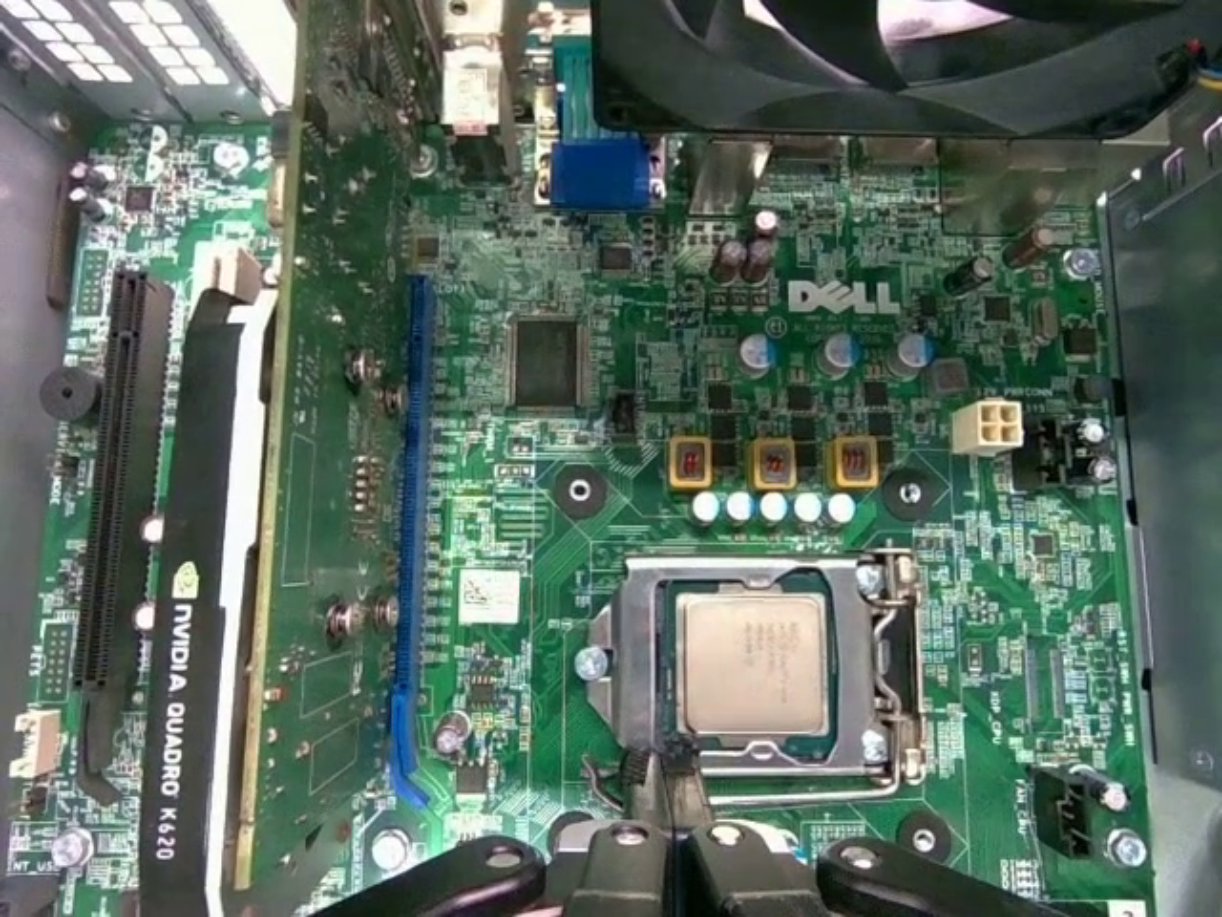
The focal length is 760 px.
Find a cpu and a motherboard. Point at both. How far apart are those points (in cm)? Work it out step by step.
Cpu: at (751, 660), depth ≈ 16.2 cm
Motherboard: at (632, 518), depth ≈ 17.1 cm
Difference across the image ≈ 3.9 cm
Depth difference = 17.1 - 16.2 = 0.9 cm
Total distance = sqrt(difference across the image^2 + depth difference^2) = sqrt(3.9^2 + 0.9^2) = 4.0 cm
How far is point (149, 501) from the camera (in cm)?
16.4
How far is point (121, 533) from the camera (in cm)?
15.7
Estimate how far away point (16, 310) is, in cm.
16.5
